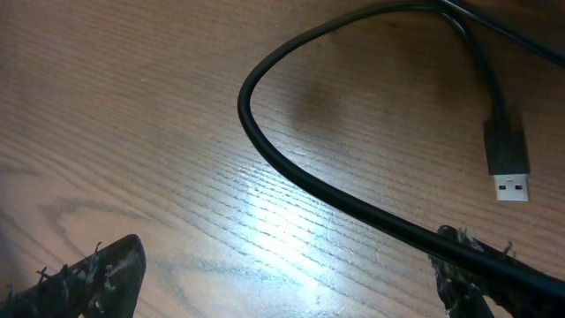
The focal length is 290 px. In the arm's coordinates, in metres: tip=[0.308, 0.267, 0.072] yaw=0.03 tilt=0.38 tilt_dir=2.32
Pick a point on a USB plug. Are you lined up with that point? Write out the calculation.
USB plug: pixel (505, 138)
Going straight down, the gripper lands at: (315, 196)
Offset right in the image ≈ 0.095 m
Offset up in the image ≈ 0.038 m
Image right, in the arm's axes = (cos(yaw), sin(yaw)) = (cos(0.03), sin(0.03)) = (1.000, 0.030)
Image up, in the arm's axes = (-sin(yaw), cos(yaw)) = (-0.030, 1.000)
Move = offset right × image right + offset up × image up = 0.095 × (1.000, 0.030) + 0.038 × (-0.030, 1.000) = (0.094, 0.041) m
Target = tip + move = (0.308, 0.267) + (0.094, 0.041) = (0.402, 0.308) m
Distance to move = √(0.094² + 0.041²) = 0.103 m
Lined up (within 0.02 m)? 0.103 ≥ 0.02, so no
